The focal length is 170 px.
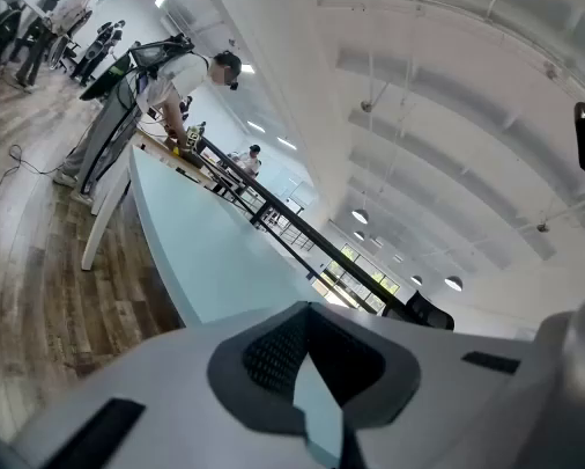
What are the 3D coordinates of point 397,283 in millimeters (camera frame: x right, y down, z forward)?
(3831, 1868, 5761)

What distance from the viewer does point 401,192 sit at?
4086 millimetres

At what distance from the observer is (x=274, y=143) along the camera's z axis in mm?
5624

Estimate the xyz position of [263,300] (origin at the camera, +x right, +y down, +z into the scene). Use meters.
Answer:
(-0.083, 0.185, 0.478)

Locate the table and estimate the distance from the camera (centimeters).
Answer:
(198,246), 46.0 centimeters

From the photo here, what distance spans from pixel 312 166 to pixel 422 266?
529.3cm

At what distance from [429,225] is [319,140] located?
3.923m

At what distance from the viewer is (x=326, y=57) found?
2036 mm

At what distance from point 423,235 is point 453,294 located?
253.3cm

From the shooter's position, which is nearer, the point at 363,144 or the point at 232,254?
the point at 232,254

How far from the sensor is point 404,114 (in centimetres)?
234.8

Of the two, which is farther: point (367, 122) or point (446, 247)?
point (446, 247)

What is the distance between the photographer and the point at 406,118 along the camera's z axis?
2.445m

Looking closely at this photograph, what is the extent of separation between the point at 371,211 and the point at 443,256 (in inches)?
114.77

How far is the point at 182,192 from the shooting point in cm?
66.3

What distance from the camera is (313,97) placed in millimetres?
2659

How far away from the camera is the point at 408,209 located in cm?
446.2

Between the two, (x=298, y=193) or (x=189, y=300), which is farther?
(x=298, y=193)
